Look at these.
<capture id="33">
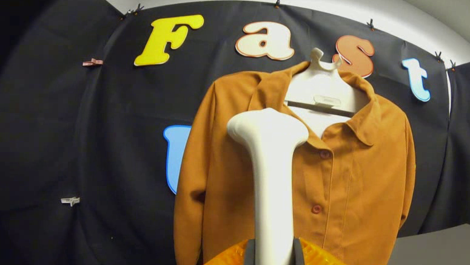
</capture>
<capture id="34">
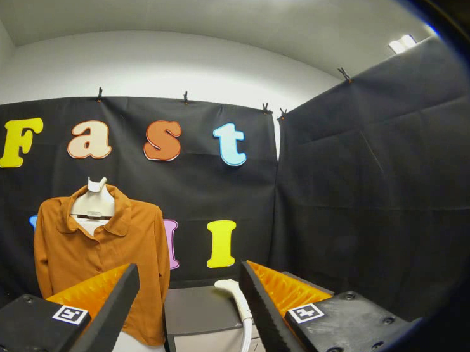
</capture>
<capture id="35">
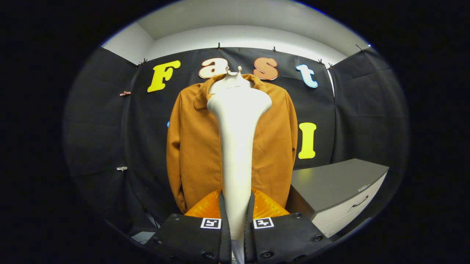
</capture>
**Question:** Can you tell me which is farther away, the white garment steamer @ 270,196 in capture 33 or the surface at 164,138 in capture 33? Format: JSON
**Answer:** {"result": "surface at 164,138 in capture 33"}

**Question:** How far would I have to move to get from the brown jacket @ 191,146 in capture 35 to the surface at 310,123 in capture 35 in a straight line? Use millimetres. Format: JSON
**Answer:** {"result_mm": 849}

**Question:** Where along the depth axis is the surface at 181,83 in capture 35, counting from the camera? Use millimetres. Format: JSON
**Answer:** {"result_mm": 719}

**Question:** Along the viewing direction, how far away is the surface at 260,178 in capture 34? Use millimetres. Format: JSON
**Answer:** {"result_mm": 1229}

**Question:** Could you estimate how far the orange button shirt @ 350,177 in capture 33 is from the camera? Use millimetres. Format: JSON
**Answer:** {"result_mm": 267}

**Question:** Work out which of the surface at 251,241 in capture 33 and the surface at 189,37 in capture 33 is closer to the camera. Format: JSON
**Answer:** {"result": "surface at 251,241 in capture 33"}

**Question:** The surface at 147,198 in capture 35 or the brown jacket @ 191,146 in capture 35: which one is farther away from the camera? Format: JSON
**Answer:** {"result": "surface at 147,198 in capture 35"}

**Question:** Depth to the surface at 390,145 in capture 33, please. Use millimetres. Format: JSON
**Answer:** {"result_mm": 269}

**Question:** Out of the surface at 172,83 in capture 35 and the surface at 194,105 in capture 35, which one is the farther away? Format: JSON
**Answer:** {"result": "surface at 172,83 in capture 35"}

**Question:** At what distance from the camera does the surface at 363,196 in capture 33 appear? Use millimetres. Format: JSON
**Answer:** {"result_mm": 257}

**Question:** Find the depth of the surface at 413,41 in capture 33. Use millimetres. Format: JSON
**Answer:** {"result_mm": 697}

